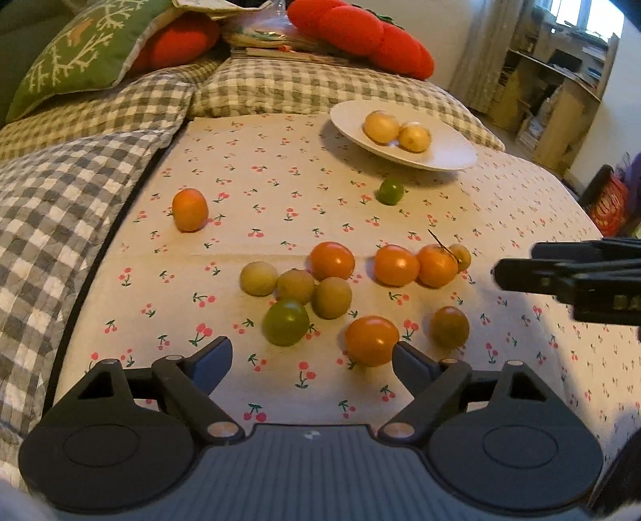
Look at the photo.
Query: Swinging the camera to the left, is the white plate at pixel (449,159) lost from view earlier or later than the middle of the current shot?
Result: earlier
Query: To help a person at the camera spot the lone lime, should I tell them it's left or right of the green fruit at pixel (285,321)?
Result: right
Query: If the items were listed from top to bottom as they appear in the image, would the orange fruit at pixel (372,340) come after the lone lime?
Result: yes
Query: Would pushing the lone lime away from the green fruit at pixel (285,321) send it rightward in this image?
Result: yes
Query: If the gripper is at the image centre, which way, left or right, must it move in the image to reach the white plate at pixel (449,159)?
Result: right
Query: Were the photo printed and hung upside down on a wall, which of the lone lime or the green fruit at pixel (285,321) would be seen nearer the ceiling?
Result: the green fruit
